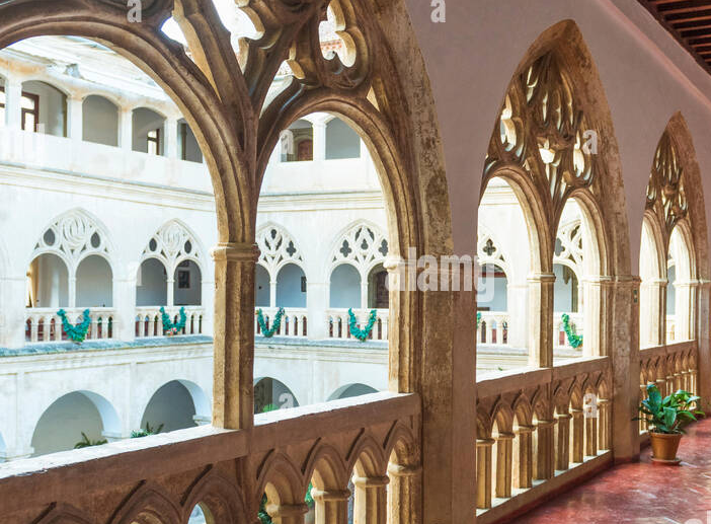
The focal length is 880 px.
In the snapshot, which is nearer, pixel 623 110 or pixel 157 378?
pixel 623 110

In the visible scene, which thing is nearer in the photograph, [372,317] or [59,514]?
[59,514]

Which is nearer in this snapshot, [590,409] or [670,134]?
[590,409]

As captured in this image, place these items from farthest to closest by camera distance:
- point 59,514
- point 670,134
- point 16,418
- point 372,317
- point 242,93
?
point 372,317 > point 16,418 > point 670,134 > point 242,93 > point 59,514

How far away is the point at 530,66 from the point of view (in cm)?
660

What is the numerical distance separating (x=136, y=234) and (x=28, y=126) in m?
3.61

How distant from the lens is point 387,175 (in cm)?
490

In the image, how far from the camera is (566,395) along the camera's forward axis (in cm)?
691

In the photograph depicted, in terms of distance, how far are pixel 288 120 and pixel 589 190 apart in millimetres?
4328

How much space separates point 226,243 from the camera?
3.69m

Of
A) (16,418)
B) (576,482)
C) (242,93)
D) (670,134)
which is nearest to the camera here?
(242,93)

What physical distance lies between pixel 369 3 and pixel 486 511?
10.2 feet

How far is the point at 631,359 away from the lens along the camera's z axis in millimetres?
7881

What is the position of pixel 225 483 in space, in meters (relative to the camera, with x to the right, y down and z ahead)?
(-0.52, 0.89, 3.54)

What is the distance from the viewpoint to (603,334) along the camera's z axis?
7807 mm

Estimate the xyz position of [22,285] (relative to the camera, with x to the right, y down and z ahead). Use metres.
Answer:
(-6.11, 0.46, 16.86)

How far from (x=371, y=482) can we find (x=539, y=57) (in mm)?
3720

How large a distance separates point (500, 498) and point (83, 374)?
524 inches

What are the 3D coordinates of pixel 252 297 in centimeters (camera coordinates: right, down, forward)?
(-43, 16, 380)

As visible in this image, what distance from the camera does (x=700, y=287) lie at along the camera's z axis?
35.0 ft

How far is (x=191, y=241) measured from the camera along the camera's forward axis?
21.2 m

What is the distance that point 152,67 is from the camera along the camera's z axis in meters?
3.39

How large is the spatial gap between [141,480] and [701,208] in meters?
9.13
